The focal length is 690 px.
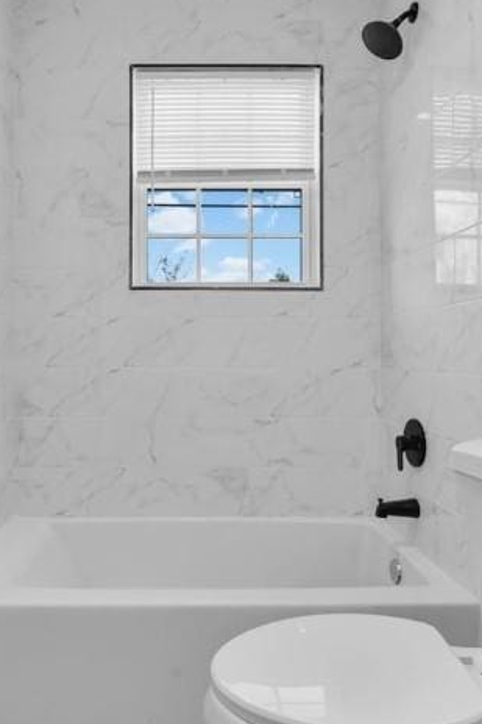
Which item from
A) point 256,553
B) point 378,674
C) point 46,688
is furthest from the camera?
point 256,553

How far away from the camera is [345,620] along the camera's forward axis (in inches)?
57.9

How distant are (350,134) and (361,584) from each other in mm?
1757

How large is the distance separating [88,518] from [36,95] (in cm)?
171

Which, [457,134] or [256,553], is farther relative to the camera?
[256,553]

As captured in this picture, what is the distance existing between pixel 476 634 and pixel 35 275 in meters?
2.00

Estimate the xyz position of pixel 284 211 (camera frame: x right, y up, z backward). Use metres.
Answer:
(0.18, 0.63, -2.91)

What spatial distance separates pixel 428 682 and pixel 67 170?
88.9 inches

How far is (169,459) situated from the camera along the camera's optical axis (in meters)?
2.79

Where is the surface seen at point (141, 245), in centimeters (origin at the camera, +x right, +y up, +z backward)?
(-42, 49, -285)

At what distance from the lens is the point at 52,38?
2.71 m

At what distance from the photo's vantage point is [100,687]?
1.84m

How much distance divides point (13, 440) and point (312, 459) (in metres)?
1.20

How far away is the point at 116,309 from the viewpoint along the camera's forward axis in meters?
2.77

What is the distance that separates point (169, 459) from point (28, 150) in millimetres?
1374

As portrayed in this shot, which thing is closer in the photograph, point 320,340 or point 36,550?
point 36,550

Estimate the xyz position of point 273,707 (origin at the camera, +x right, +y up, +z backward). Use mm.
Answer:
(52, -561, -1132)

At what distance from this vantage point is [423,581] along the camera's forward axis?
6.95ft

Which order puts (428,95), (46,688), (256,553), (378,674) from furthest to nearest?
(256,553)
(428,95)
(46,688)
(378,674)

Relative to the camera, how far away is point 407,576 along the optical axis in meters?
2.22

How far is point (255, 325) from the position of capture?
2.81 metres

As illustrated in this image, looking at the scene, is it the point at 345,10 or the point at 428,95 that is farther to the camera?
the point at 345,10

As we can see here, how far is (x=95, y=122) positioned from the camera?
2747 mm
